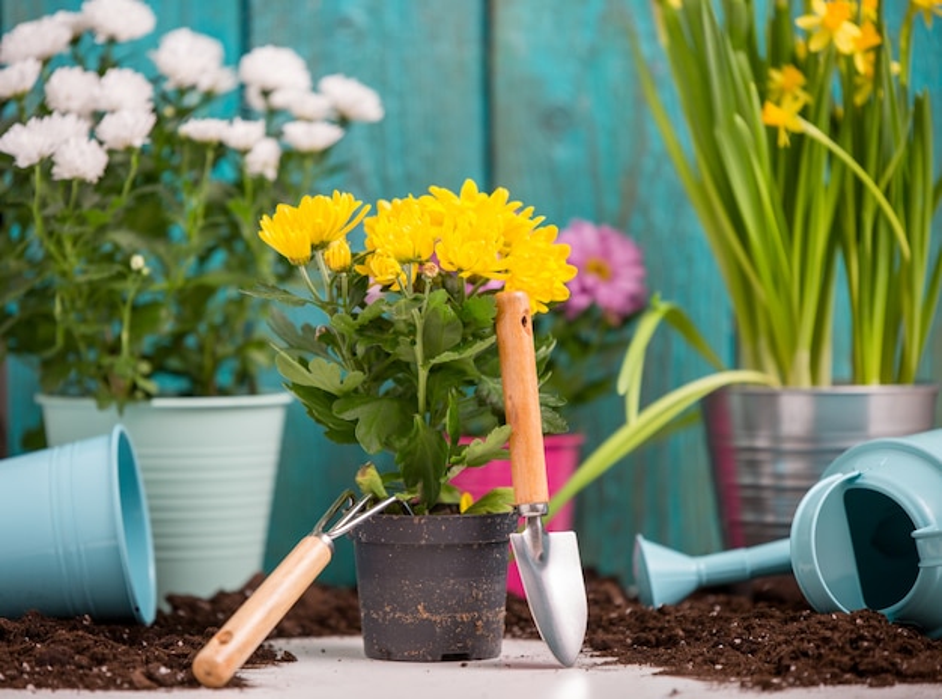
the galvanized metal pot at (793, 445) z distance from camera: 1.5 meters.
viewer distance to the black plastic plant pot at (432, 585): 1.3 meters.
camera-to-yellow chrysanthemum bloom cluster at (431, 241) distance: 1.3 meters.
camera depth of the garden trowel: 1.3 meters.
